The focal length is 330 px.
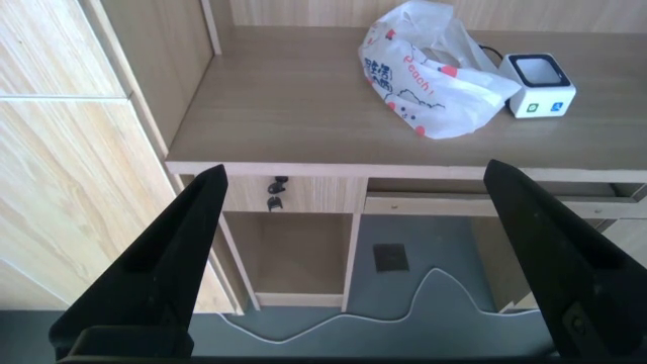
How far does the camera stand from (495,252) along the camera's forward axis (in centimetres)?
101.0

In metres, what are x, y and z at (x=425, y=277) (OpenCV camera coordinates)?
(0.323, 0.276, 1.065)

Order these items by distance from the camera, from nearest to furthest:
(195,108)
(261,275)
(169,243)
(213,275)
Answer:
(169,243) < (195,108) < (213,275) < (261,275)

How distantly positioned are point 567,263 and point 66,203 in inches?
27.27

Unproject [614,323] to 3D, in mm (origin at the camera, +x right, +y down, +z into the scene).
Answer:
(61, 28, 71)

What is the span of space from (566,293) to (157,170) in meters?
0.528

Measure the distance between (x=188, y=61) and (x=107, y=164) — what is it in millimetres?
215

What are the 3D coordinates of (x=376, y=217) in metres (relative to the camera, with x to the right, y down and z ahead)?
(0.188, 0.096, 1.190)

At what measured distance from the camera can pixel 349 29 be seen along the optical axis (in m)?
0.747

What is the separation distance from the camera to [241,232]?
755mm

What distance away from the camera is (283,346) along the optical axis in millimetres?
949

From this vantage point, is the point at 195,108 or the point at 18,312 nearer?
the point at 195,108

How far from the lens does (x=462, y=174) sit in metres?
0.502

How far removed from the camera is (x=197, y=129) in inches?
20.99

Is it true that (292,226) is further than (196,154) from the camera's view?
Yes

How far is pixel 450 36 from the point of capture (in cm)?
63.8

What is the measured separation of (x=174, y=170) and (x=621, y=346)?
1.707 feet

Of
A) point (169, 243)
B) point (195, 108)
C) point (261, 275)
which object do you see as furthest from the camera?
point (261, 275)

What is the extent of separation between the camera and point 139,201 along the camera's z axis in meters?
0.558

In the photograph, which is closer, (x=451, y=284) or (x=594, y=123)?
(x=594, y=123)

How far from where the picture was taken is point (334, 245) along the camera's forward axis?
1013 mm

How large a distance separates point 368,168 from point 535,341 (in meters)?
0.855

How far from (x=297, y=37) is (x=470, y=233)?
86.1 cm
